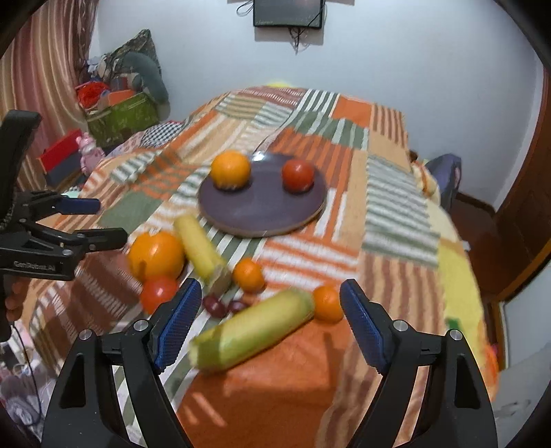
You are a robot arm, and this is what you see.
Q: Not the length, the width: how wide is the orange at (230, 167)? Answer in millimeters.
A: 61 millimeters
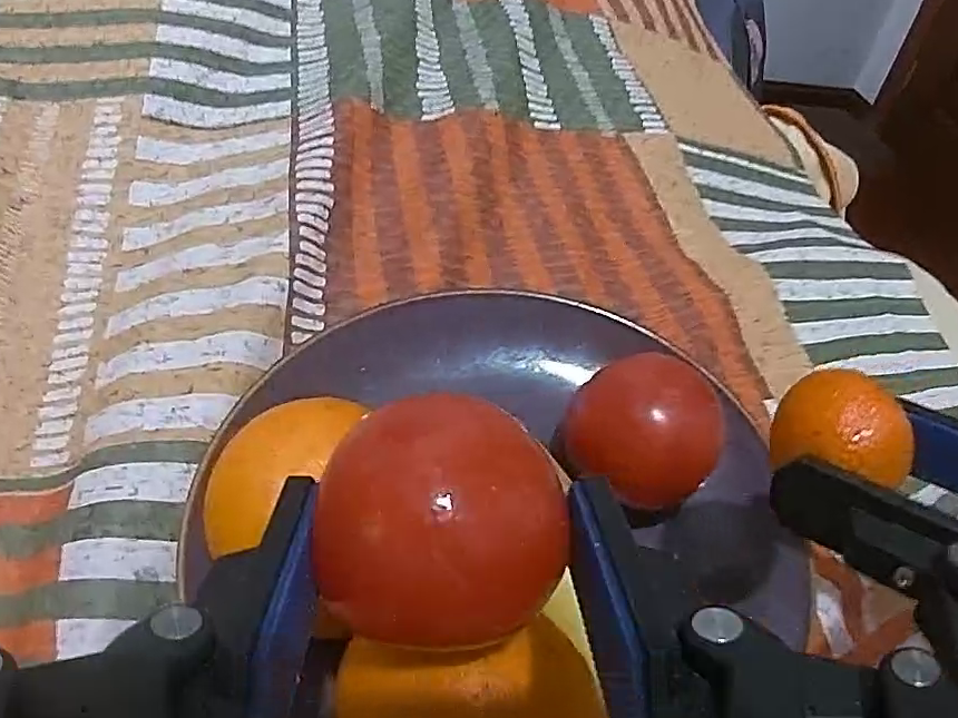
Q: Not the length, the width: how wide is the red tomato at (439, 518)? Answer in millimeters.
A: 41 millimeters
